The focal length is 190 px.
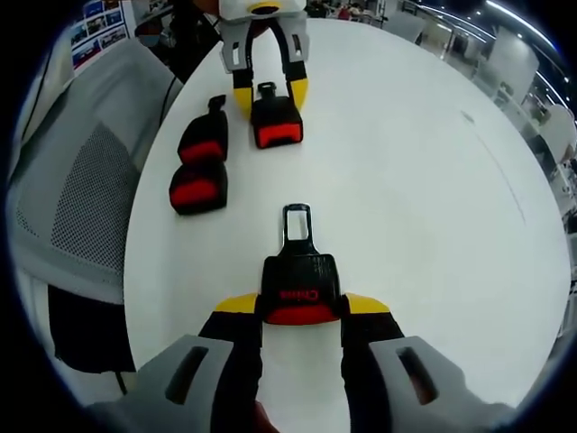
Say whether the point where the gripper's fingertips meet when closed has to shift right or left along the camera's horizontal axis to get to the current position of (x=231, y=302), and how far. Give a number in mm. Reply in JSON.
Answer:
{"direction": "left", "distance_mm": 38}

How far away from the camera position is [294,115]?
6.88 inches

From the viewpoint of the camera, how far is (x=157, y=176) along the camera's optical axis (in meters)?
0.189

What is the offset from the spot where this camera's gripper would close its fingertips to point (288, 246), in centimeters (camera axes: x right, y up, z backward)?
(-0.8, 4.0, -1.6)

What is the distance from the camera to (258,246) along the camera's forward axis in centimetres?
15.0

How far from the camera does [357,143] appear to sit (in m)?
0.204

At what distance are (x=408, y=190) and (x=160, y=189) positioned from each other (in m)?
0.274

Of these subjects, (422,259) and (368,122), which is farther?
(368,122)

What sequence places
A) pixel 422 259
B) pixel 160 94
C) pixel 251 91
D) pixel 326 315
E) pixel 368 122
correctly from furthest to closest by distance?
pixel 160 94
pixel 368 122
pixel 251 91
pixel 422 259
pixel 326 315

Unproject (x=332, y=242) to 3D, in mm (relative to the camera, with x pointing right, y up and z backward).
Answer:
(31, -20, -152)

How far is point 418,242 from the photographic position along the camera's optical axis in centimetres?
15.0

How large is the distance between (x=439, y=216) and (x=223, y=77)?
0.446 meters

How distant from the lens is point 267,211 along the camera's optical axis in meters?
0.165

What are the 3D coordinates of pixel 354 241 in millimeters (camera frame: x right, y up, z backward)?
(50, -20, -152)

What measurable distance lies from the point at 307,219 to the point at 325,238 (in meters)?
0.021

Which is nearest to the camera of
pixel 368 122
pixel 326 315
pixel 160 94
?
pixel 326 315

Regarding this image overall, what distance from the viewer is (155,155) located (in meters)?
0.207

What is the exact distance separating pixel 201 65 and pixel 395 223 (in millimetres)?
609

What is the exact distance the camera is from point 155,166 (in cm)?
19.7

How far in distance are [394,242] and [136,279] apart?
0.245 m

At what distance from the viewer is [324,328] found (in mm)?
121

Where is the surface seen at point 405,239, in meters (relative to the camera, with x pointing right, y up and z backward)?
(0.101, -0.020, -0.152)

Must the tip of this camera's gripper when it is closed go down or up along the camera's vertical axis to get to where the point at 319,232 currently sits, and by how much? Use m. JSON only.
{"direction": "up", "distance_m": 0.049}

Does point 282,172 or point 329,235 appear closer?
point 329,235

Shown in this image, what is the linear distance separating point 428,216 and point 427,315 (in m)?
0.098

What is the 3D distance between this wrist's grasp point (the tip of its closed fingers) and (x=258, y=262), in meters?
0.045

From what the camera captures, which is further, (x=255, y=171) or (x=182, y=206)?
(x=255, y=171)
